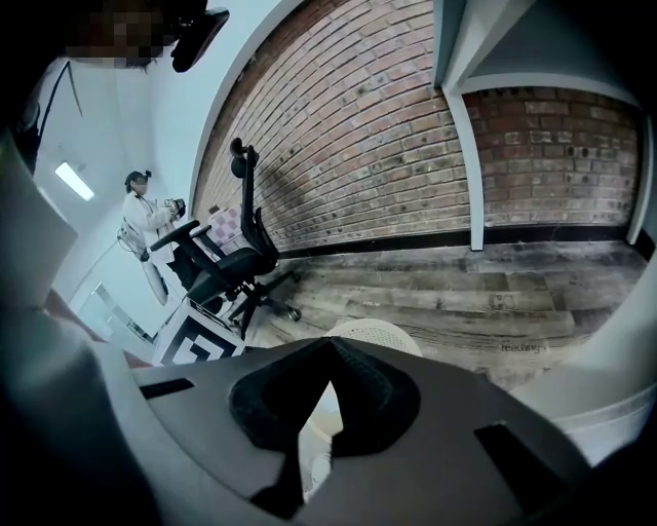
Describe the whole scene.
A fisheye view from a gripper shows an indoor space with a curved-looking brick wall and a greyish wood-look floor. A black office chair stands on the left near a black-and-white patterned marker, and a person in a light top and dark cap is behind it. Part of another person, with a blurred face, is at the top left.

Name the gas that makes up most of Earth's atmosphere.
Nitrogen

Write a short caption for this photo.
A wide-angle gripper view of a room with a brick wall, a wood-look floor and a person standing in the background.

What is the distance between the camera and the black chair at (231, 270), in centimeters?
70

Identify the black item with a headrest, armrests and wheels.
It is an office chair.

